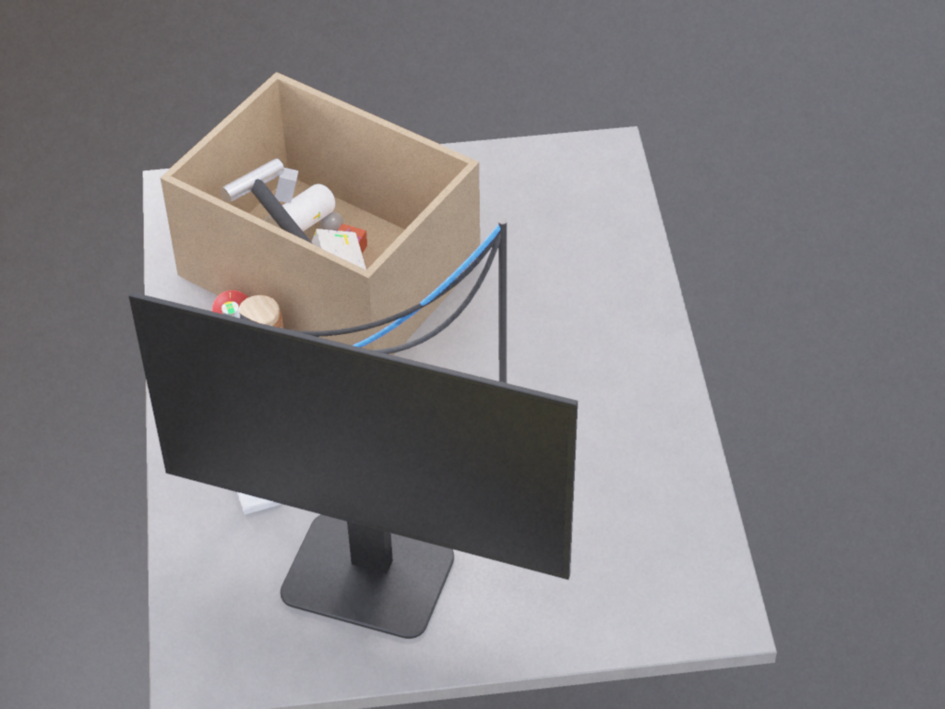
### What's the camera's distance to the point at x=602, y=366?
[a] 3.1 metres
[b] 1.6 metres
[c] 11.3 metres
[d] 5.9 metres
[a]

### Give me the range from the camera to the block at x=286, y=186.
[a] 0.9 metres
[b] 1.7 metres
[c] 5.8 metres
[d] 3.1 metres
[d]

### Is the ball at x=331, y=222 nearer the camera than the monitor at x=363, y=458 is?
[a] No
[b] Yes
[a]

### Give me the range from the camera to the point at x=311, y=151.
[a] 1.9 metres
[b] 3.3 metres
[b]

